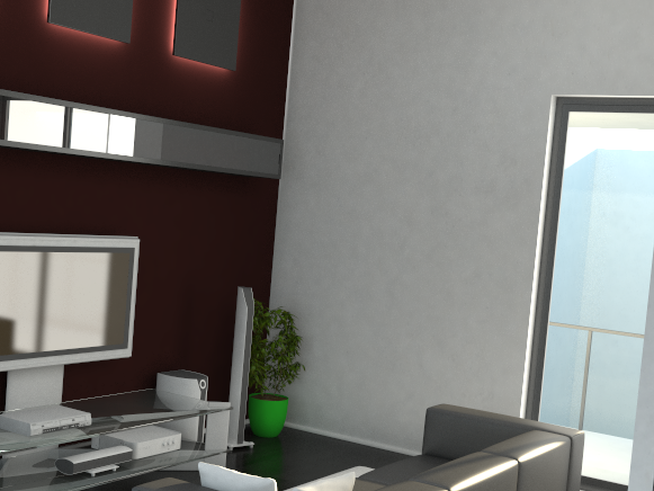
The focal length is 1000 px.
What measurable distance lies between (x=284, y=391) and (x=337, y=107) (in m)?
2.26

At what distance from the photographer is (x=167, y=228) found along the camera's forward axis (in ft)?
23.3

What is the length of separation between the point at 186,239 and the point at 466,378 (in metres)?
2.28

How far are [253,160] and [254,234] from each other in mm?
804

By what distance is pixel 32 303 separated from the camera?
231 inches

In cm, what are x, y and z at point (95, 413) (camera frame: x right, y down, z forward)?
(-141, 103, 606)

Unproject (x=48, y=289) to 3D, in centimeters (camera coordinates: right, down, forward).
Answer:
(-166, 27, 597)

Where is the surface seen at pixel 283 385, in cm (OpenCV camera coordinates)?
(-33, 107, 758)

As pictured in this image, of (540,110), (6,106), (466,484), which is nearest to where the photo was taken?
(466,484)

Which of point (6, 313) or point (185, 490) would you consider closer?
point (185, 490)

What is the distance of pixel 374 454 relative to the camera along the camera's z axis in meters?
7.38

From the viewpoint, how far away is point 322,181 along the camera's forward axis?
794 cm

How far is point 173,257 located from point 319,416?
5.92 feet

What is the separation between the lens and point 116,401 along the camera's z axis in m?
6.47

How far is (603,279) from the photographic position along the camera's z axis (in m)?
6.80

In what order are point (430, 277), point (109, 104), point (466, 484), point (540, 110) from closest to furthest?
point (466, 484)
point (109, 104)
point (540, 110)
point (430, 277)

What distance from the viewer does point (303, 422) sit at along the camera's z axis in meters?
8.00

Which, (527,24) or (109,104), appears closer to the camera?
(109,104)

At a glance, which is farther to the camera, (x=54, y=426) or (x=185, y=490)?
(x=54, y=426)

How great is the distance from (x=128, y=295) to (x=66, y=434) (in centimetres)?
127

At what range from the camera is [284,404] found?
7.63 meters

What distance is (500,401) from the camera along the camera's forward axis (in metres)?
7.08

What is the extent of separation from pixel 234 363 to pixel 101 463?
1.63m
